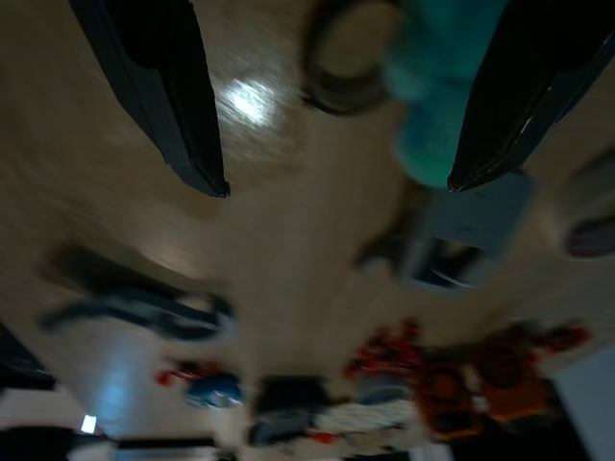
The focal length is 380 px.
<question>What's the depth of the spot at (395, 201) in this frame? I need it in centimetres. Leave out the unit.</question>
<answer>25.9</answer>
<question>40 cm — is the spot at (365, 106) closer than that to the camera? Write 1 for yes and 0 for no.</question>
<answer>1</answer>
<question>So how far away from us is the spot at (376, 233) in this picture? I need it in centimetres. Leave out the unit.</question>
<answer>28.5</answer>
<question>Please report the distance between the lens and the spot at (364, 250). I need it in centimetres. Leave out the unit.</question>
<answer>30.1</answer>
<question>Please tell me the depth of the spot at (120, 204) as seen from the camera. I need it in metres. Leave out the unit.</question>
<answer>0.243</answer>
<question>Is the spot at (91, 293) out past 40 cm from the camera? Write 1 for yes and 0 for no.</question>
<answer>0</answer>
